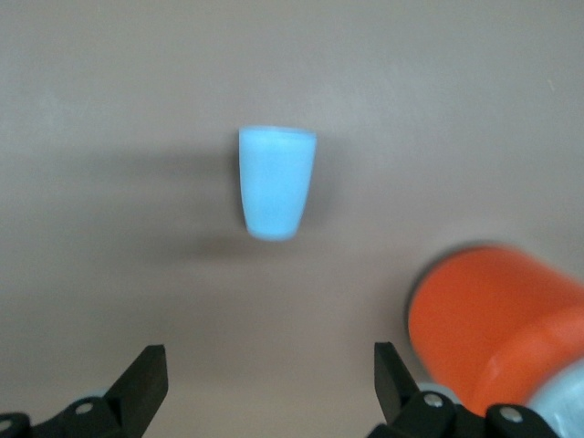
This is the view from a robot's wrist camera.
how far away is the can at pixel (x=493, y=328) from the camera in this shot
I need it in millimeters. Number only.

293

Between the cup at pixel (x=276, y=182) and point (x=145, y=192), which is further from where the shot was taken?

point (x=145, y=192)

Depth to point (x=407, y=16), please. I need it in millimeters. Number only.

344

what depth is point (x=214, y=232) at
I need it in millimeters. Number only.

391

